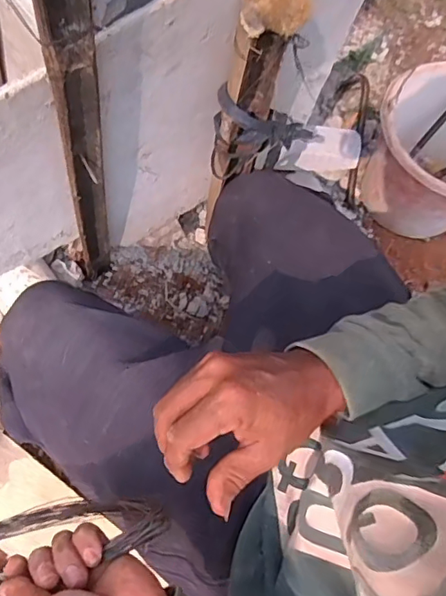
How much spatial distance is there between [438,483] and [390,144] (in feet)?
2.303

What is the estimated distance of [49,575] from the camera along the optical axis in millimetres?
316

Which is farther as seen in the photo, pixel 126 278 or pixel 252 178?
pixel 126 278

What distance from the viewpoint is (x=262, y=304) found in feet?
1.843

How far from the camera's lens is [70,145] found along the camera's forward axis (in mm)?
436

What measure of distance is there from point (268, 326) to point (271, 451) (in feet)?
0.741

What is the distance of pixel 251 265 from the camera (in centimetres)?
59.5

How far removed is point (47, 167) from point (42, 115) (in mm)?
79

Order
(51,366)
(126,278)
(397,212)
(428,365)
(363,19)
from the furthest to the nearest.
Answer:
(363,19) → (397,212) → (126,278) → (51,366) → (428,365)

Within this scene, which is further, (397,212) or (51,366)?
(397,212)

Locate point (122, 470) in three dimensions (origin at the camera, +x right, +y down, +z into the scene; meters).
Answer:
(-0.092, 0.154, 0.447)

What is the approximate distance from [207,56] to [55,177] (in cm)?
18.8

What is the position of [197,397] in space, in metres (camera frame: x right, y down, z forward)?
(-0.019, 0.065, 0.333)

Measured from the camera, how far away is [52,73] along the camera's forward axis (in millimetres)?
353

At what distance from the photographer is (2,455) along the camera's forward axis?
594 millimetres

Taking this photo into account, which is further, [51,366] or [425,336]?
[51,366]

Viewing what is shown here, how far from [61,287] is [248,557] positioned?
33.1 cm

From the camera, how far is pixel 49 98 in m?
0.384

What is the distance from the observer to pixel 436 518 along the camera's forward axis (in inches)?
10.51

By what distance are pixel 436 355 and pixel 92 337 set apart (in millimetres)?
301

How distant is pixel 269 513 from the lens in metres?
0.412

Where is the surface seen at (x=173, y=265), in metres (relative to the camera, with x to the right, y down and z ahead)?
(-0.086, -0.051, 0.831)

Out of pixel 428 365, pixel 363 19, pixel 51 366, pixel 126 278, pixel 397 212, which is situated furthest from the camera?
pixel 363 19
